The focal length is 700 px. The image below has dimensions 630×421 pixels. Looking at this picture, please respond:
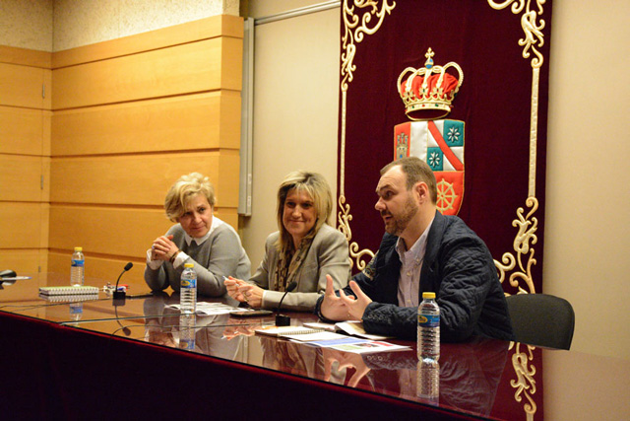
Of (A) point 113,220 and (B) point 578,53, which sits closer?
(B) point 578,53

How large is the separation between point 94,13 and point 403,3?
3243 millimetres

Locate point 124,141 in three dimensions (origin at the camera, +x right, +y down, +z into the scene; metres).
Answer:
(-1.60, -0.58, 5.86)

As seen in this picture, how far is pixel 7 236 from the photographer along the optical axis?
6.57m

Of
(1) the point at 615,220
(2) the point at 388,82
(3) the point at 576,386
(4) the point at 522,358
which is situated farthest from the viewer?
(2) the point at 388,82

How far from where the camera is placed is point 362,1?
4414mm

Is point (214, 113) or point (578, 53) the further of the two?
point (214, 113)

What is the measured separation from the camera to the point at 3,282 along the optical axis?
12.8 ft

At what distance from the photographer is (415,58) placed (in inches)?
162

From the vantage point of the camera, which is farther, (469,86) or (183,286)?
(469,86)

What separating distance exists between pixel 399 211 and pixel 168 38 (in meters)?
3.50

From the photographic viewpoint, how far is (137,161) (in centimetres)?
572

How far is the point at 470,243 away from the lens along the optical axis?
2416 mm

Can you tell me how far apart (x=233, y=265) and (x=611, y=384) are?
228 cm

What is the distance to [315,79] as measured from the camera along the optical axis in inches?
191

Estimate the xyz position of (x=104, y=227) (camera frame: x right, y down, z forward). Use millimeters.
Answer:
(-1823, 145, 6043)

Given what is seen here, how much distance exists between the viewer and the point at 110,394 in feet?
7.88

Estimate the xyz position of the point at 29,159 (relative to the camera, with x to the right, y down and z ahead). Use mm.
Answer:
(-2729, -489, 6648)

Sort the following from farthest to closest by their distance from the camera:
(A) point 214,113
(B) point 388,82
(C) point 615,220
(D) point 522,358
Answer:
(A) point 214,113 → (B) point 388,82 → (C) point 615,220 → (D) point 522,358

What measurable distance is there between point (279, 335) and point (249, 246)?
300cm

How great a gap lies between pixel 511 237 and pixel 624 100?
877 mm

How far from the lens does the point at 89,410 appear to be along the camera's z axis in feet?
8.13

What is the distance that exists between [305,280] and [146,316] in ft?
2.51
